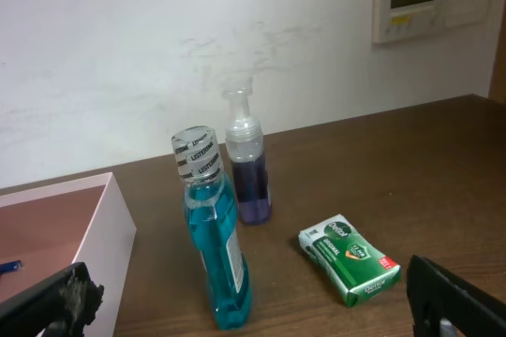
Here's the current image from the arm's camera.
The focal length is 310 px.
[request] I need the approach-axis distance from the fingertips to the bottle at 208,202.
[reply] Roughly 0.111m ahead of the tips.
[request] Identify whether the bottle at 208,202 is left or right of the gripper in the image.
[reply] Confirmed: left.
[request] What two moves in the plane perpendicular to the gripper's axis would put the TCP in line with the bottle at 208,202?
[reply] You'd move 0.020m to the left and 0.039m down.
